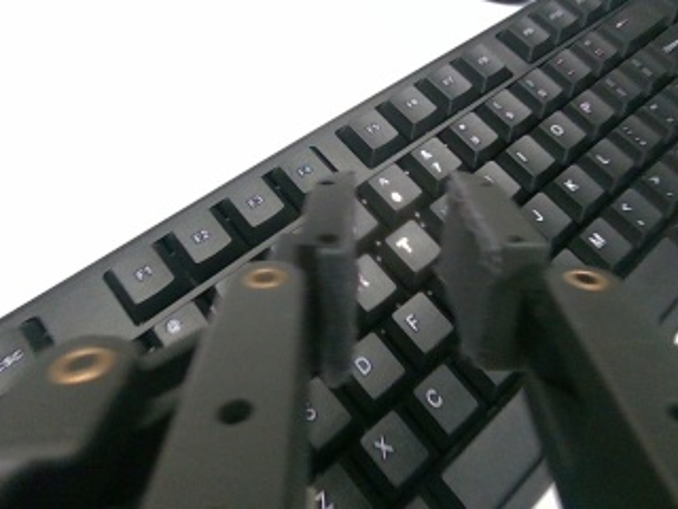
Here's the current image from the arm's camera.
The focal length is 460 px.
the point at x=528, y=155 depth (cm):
15.5
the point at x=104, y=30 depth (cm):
20.2
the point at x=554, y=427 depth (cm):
6.8
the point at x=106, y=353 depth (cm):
6.7
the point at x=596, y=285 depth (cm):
7.4
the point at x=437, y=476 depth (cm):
11.4
